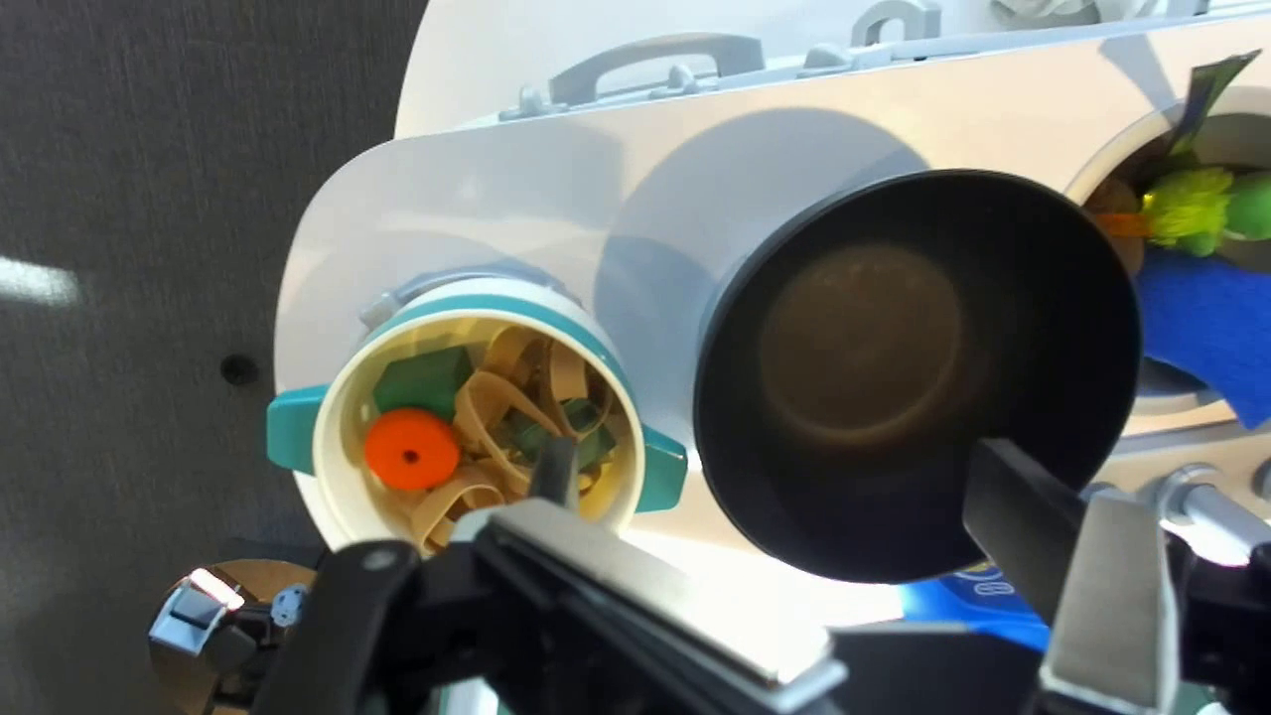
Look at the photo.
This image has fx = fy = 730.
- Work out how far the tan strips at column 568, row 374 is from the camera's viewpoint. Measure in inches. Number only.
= 10.8
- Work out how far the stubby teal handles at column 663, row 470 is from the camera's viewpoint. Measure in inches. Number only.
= 11.3
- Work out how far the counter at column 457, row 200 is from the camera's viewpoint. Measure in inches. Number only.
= 12.6
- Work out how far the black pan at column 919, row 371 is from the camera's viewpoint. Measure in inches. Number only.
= 13.1
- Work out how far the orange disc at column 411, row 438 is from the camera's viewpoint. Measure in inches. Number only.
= 11.3
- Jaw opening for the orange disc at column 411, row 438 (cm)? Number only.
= 3.8
